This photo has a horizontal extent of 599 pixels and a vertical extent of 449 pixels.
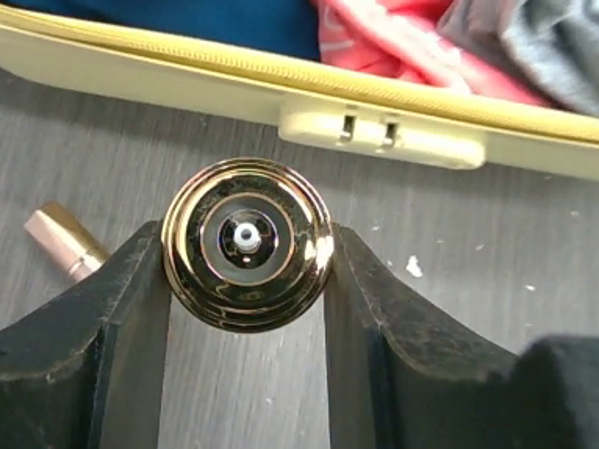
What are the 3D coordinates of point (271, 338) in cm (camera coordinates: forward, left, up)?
(30.0, 1.4, -5.4)

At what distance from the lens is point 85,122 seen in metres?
0.30

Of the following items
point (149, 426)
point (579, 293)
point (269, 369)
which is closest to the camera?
point (149, 426)

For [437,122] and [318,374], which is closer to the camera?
[437,122]

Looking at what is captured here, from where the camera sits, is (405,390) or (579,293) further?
(579,293)

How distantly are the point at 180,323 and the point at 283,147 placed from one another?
101 mm

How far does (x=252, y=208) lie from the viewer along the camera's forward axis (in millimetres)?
120

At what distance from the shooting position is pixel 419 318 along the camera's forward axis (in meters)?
0.09

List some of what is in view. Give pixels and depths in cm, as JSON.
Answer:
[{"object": "small rose-gold lipstick tube", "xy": [66, 241], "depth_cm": 26.9}]

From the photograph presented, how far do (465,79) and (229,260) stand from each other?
0.14m

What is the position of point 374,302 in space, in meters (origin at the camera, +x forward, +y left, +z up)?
(0.098, -0.011, -0.012)

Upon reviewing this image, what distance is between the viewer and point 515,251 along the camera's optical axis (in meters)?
0.33

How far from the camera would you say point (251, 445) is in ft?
0.95

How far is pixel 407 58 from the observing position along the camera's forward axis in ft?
0.70

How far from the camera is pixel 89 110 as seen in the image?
298mm

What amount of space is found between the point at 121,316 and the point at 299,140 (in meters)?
0.16

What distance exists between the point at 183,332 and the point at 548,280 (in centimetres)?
18.9

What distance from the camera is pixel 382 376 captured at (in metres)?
0.07
